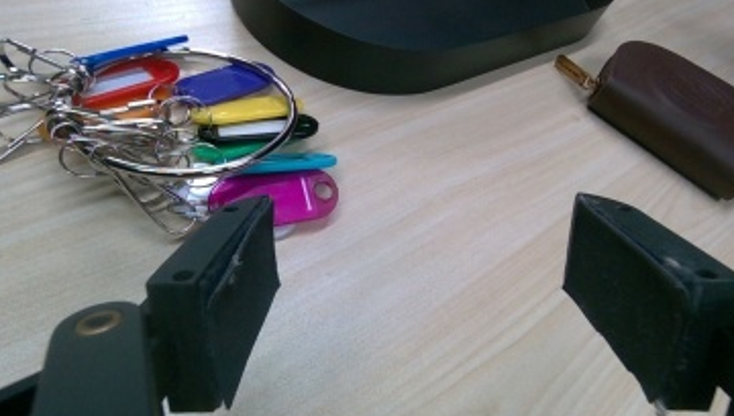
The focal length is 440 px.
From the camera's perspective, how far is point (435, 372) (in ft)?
0.501

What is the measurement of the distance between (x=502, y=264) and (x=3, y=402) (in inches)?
6.46

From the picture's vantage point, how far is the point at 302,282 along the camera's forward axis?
0.158 meters

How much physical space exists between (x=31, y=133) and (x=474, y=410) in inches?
7.30

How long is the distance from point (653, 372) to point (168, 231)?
143 millimetres

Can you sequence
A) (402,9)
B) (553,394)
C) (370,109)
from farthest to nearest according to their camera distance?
(402,9) → (370,109) → (553,394)

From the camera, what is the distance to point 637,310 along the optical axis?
75 mm

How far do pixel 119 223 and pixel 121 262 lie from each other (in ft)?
0.049

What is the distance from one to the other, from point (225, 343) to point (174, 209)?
9.8 centimetres

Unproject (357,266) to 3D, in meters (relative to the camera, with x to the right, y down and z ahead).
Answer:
(-0.003, 0.022, 0.168)

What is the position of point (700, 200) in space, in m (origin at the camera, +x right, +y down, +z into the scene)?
(0.191, -0.004, 0.246)

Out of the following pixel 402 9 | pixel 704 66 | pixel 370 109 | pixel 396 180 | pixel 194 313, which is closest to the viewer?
pixel 194 313

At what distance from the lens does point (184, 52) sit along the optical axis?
0.201 m

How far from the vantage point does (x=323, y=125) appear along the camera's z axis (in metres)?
0.203

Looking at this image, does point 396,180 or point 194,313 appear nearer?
point 194,313

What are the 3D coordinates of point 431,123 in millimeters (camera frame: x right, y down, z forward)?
(33, -43, 222)

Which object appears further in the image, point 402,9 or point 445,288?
point 402,9

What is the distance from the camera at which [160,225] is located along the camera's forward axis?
154 mm

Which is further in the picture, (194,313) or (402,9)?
(402,9)

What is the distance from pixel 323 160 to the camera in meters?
0.176

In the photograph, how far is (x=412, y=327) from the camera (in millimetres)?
159

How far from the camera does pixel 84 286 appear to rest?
0.457 feet

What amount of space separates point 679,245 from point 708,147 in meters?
0.217
